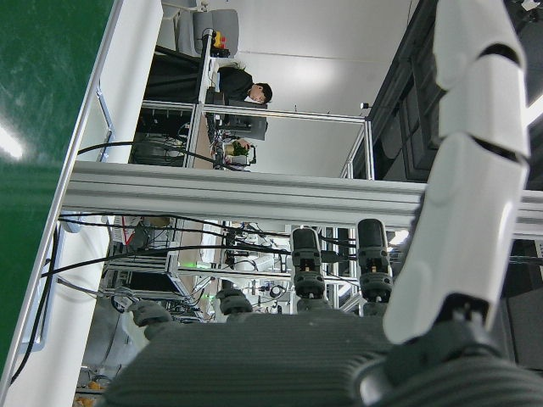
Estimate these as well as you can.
The 3D distance between the point at (65, 96) and the point at (339, 225) comes to 32 cm.
The vector from the point at (472, 225) to the point at (410, 361) has a length of 3 cm.
Comparing how far the point at (410, 361) and the point at (65, 96) are from the camera, the nearer is the point at (410, 361).
The estimated depth of the point at (80, 282) from the camera is 96 cm.
The distance from the point at (80, 282) to the point at (372, 391) is 101 cm.
The range from the camera to the point at (472, 225) is 9 cm.
The camera sees the point at (372, 391) at a depth of 8 cm.
Depth-wise, of the point at (91, 289) and the point at (339, 225), the nearer is the point at (339, 225).
